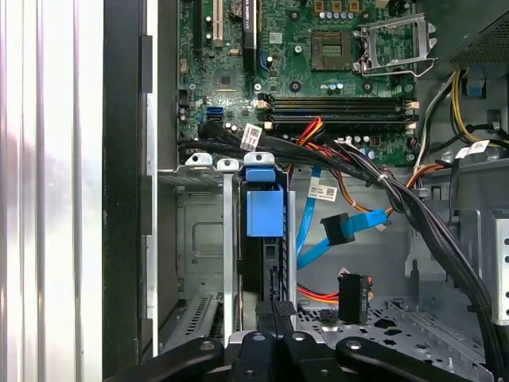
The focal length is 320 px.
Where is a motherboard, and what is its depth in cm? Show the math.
Position in the image: (269, 64)
Edge pixels: (179, 82), (413, 82)
Size in pixels = 413 − 179 = 234 px
Actual size ≈ 24.1 cm
Distance from the camera = focal length × actual size ÷ size in pixels = 320 × 24.1 ÷ 234 = 33.0 cm
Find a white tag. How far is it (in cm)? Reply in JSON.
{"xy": [251, 135], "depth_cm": 24.6}
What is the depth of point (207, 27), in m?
0.320
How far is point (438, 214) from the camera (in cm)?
27.3
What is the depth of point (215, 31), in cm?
31.0
